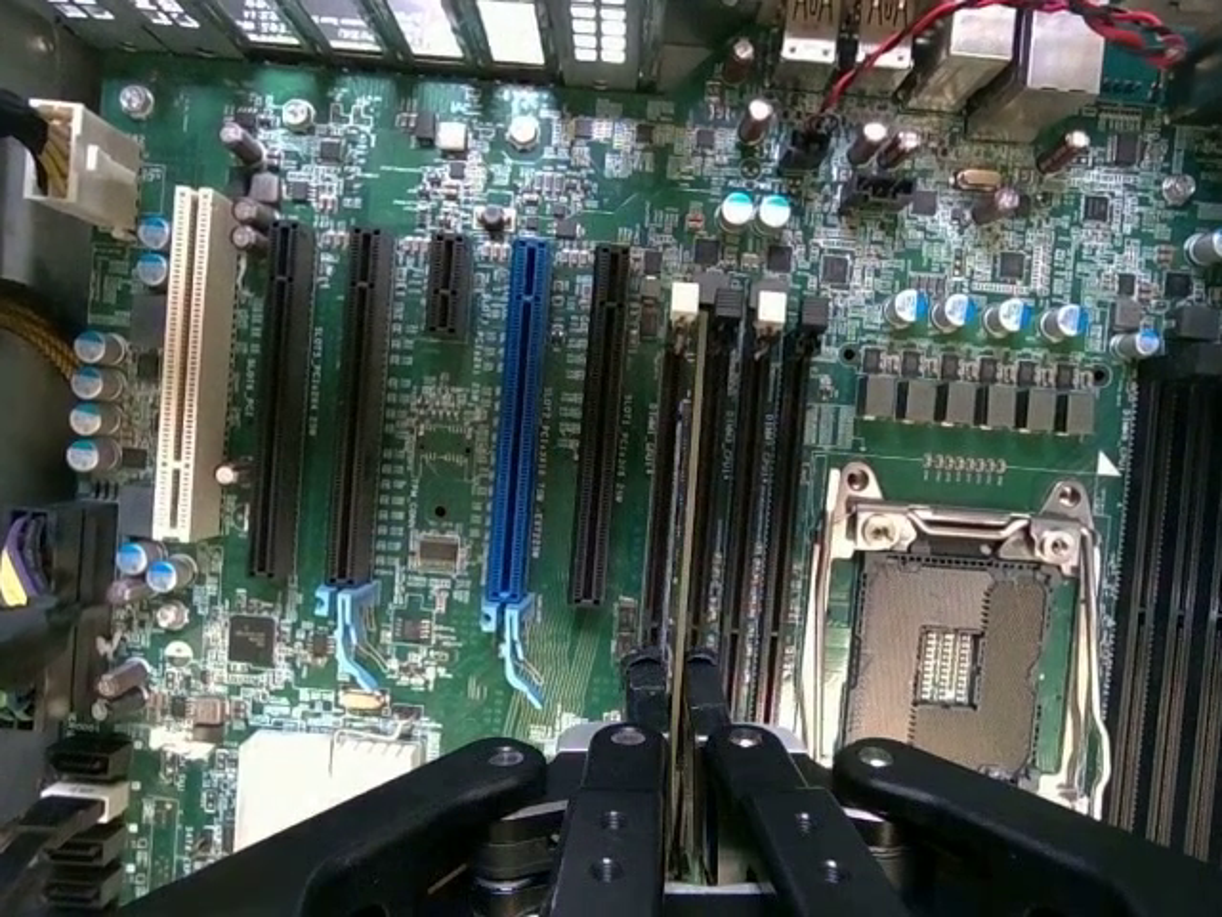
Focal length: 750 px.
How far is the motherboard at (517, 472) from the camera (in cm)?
19.6
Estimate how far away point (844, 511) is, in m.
0.194
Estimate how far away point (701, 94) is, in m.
0.192
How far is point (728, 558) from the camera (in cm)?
19.3
